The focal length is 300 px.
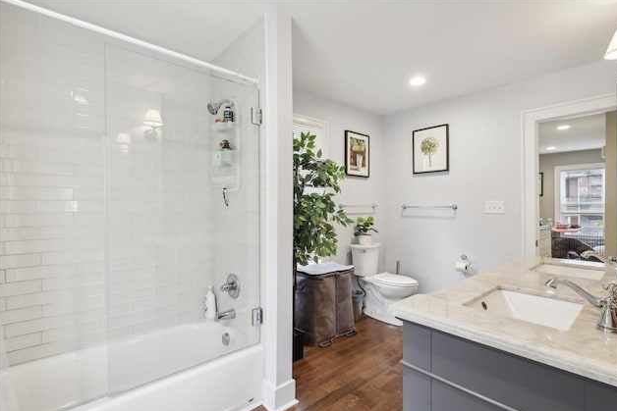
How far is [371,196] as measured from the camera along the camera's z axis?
363 centimetres

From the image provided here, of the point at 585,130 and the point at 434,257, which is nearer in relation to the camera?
the point at 434,257

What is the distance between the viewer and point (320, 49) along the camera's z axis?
88.7 inches

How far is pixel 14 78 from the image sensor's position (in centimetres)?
167

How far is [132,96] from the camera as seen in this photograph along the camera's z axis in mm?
1960

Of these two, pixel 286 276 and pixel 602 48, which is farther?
pixel 602 48

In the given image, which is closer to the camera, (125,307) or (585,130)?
(125,307)

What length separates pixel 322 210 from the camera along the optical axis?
2211 mm

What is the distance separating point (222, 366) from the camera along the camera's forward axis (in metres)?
1.70

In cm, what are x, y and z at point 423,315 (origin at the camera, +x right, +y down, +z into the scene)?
(41, 39, 107)

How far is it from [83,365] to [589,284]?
2.80m

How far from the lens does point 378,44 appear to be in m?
2.18

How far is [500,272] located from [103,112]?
8.62 ft

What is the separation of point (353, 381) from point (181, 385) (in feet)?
3.78

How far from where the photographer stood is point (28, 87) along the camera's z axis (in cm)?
171

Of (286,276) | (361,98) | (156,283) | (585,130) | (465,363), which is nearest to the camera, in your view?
(465,363)

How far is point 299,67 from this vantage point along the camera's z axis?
2547 millimetres

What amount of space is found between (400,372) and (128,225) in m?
2.19

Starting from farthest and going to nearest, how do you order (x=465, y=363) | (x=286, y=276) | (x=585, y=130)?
(x=585, y=130)
(x=286, y=276)
(x=465, y=363)

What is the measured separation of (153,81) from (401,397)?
8.60 ft

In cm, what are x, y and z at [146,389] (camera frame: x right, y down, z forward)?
(-81, 92, 149)

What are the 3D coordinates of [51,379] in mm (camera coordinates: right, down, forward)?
(-1442, 977, 1679)

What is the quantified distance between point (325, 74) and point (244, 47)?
0.83 m
